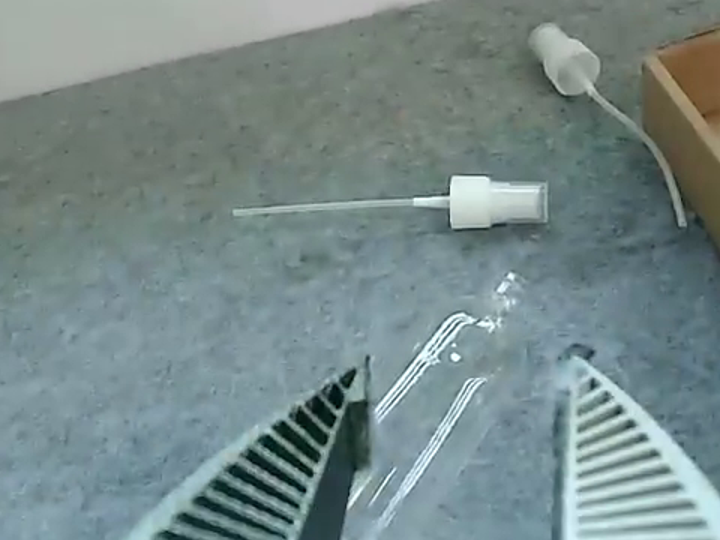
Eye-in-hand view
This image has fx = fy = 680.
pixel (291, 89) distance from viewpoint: 39.4 cm.
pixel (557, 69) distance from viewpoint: 32.2 cm.
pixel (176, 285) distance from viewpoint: 31.9 cm.
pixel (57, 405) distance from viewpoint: 29.3 cm.
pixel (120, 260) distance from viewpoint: 34.1 cm.
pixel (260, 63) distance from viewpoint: 41.9 cm.
